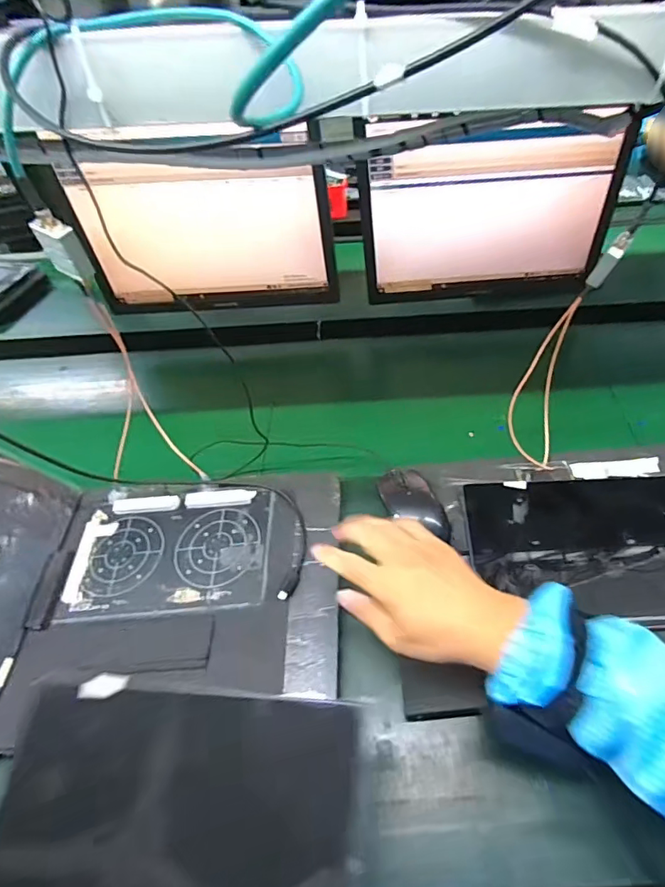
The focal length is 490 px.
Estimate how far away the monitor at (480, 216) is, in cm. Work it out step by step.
Opposite edges: (356, 169), (636, 140)
True size ≈ 41.9 cm
Size in the image = √((636 - 356)² + (169 - 140)²) = 281 px
Distance = focal length × true size / size in the image = 490 × 41.9 / 281 = 73.1 cm
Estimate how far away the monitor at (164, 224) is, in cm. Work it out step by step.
Opposite edges: (26, 175), (327, 189)
True size ≈ 43.5 cm
Size in the image = √((327 - 26)² + (189 - 175)²) = 301 px
Distance = focal length × true size / size in the image = 490 × 43.5 / 301 = 70.8 cm
